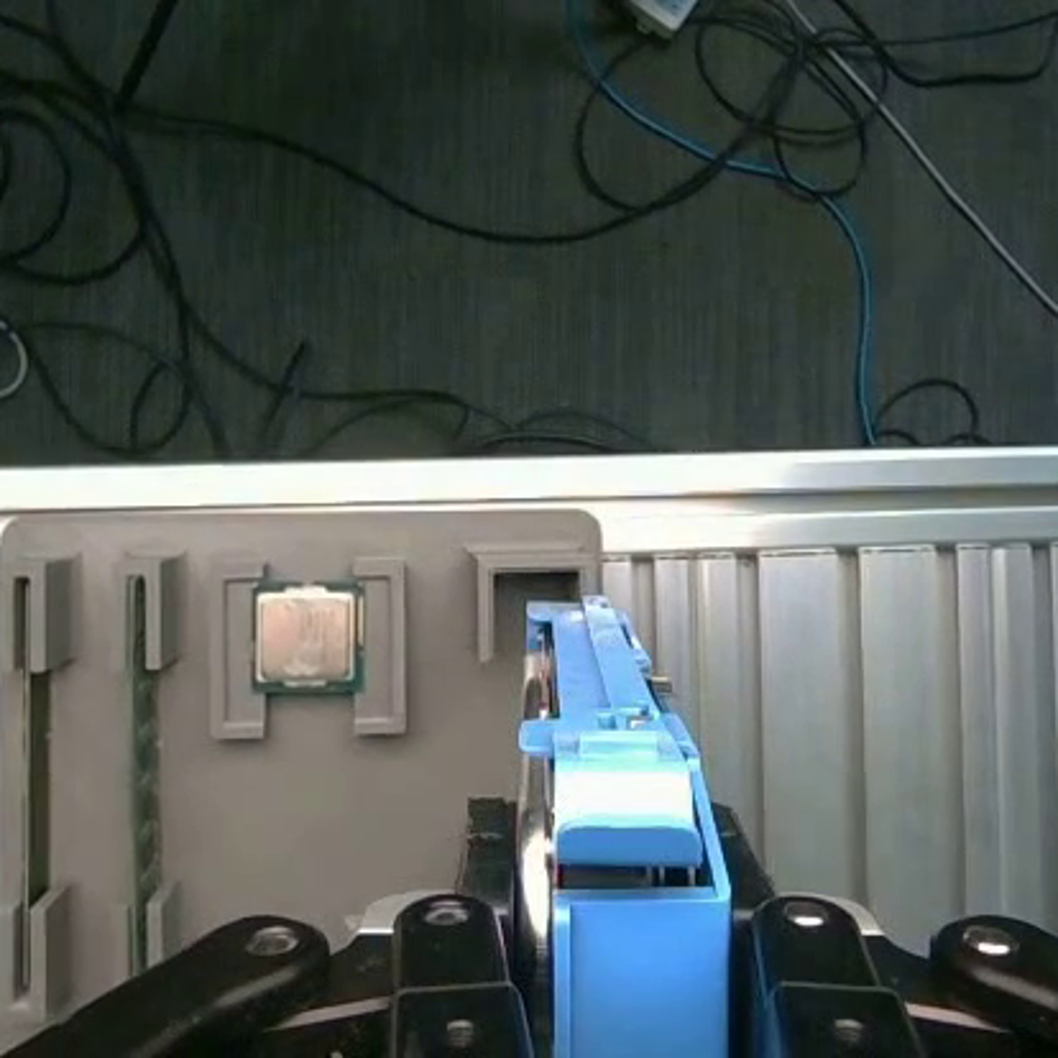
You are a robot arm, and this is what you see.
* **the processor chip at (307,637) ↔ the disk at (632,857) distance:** 9 inches.
